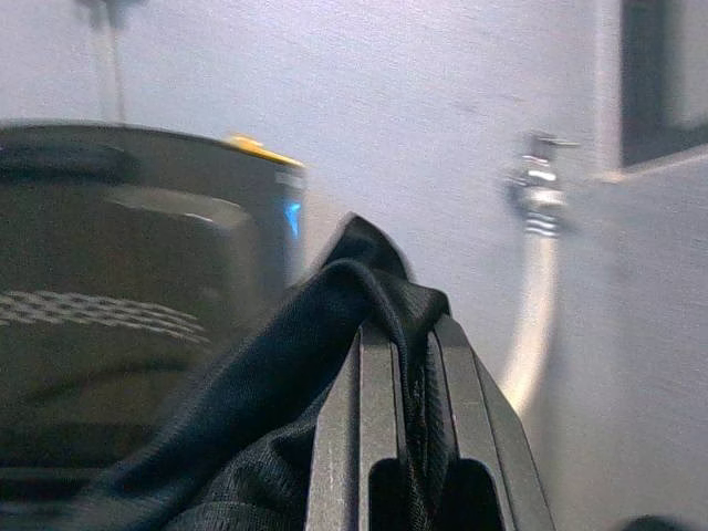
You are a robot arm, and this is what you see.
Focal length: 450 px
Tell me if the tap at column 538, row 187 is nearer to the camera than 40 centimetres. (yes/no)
No.

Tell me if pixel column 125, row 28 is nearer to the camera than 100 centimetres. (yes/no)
Yes.

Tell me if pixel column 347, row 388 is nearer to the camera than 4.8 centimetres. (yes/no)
No.

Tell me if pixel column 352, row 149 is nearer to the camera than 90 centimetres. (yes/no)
Yes.

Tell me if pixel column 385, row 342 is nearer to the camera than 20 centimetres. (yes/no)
Yes.

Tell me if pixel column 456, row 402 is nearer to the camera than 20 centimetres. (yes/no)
Yes.

